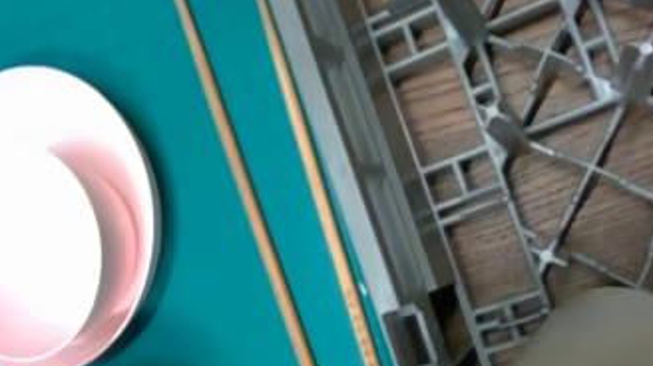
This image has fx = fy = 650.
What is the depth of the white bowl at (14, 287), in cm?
38.9
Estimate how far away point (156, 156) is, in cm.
37.8
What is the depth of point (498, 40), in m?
0.29
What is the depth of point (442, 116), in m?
0.32
